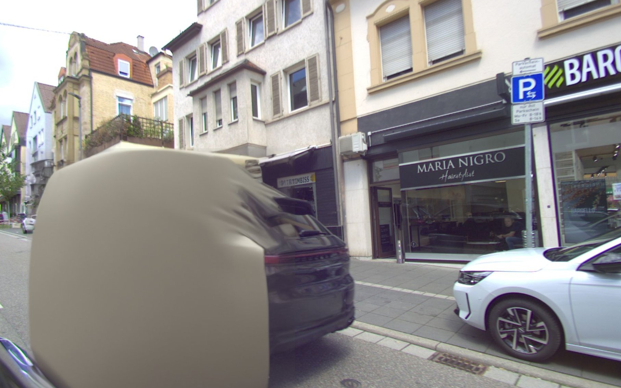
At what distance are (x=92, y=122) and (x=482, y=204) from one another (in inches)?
1089

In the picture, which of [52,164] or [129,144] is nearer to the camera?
[129,144]

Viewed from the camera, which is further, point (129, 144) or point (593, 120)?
point (129, 144)

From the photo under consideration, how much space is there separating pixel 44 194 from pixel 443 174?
37770 mm

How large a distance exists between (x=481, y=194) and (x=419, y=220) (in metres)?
8.97

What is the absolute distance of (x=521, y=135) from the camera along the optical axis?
8.04 m

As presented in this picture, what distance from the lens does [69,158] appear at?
25487 mm

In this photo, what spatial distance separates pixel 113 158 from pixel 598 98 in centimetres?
2339

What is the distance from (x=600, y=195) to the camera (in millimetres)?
6843

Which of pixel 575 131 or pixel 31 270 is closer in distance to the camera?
pixel 575 131

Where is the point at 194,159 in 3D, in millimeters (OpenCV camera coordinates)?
(-4753, -1371, 13940)

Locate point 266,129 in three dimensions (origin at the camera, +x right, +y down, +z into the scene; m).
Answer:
(-1.63, -2.30, 12.55)

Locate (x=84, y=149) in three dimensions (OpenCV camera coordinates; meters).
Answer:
(-16.93, -3.24, 25.14)

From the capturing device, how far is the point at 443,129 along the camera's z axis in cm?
853

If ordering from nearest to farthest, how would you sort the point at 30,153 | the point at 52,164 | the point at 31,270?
the point at 31,270 → the point at 52,164 → the point at 30,153

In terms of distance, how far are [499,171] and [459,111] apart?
1659 millimetres

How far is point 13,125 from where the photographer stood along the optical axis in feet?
145

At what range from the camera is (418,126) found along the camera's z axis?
8.73 meters

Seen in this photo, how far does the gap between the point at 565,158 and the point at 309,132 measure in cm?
673

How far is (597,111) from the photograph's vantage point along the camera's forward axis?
6.65m

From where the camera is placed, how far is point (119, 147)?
2115 cm

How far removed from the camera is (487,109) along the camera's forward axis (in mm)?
7841

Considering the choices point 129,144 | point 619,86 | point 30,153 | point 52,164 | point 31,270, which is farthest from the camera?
point 30,153
